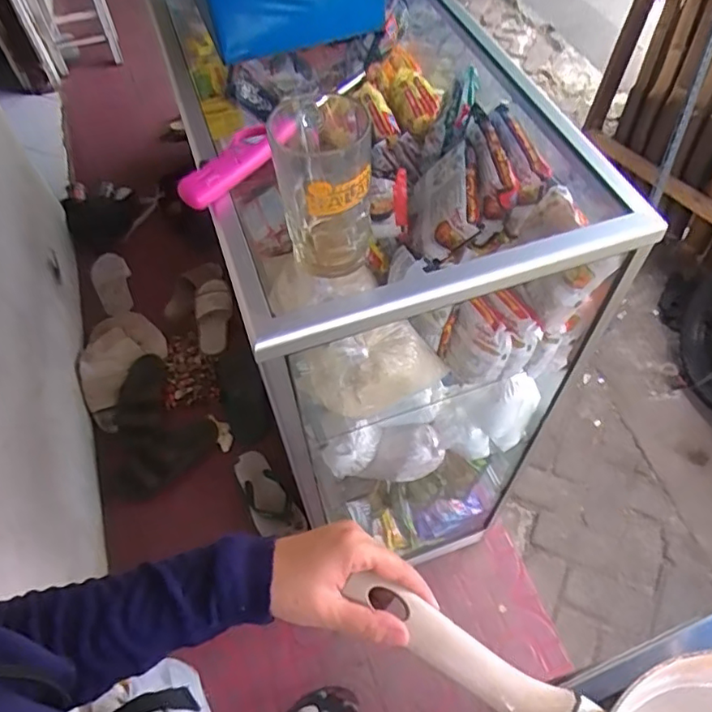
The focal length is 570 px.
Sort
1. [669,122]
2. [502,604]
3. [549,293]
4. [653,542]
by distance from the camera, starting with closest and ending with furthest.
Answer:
[549,293]
[502,604]
[653,542]
[669,122]

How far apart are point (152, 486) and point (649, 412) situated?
128.8 cm

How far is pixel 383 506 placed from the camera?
99.8cm

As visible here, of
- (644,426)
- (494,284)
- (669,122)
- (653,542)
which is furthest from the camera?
(669,122)

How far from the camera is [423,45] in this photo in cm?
85.5

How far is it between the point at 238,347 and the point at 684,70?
1.477m

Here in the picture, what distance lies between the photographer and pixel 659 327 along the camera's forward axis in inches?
62.57

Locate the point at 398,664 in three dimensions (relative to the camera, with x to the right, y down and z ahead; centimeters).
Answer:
(8.4, 60.8, 112.0)

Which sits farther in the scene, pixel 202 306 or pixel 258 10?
pixel 202 306

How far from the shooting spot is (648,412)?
59.18 inches

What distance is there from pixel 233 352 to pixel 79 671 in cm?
118.9

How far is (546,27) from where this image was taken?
2148 mm

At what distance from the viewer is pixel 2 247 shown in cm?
127.0

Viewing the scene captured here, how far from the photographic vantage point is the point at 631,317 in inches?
63.37

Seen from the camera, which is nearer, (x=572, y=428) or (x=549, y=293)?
(x=549, y=293)

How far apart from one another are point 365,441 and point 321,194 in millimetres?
463

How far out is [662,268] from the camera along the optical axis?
169.8 cm

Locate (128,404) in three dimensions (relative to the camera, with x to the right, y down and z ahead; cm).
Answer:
(-57.7, 12.2, 144.2)

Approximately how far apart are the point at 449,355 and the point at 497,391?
0.114 meters

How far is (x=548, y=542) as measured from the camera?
1.343 m

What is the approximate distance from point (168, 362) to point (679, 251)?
151.7 cm

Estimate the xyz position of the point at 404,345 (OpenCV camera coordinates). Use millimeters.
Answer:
(50, -10, 585)

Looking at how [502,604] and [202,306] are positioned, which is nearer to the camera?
[502,604]
